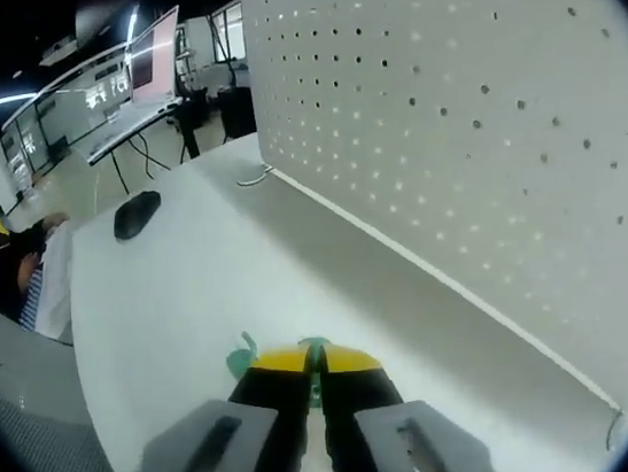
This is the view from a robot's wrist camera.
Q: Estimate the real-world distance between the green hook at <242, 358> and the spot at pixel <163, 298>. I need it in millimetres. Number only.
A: 116
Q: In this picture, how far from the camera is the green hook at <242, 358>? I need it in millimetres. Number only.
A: 175
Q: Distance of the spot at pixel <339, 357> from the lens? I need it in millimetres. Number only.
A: 92
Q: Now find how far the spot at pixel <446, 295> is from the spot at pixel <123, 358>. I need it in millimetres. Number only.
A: 328
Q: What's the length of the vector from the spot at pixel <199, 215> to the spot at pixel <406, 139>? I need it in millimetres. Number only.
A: 276
